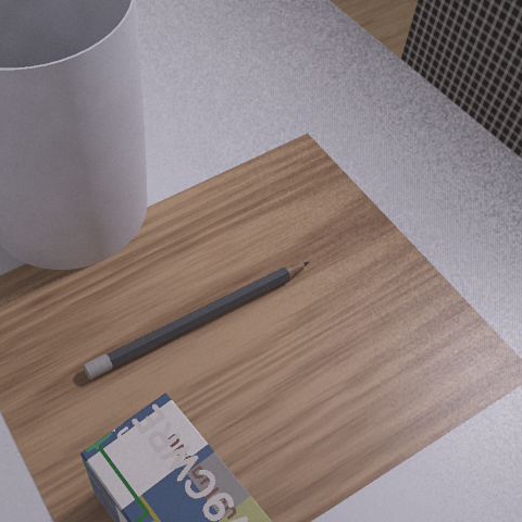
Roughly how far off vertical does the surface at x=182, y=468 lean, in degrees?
90°

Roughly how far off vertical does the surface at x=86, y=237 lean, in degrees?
2°

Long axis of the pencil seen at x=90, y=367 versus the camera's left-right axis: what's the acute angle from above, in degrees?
33°

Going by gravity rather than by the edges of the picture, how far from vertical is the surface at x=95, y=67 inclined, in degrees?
0°

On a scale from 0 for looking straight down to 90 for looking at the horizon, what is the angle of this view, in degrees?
35°

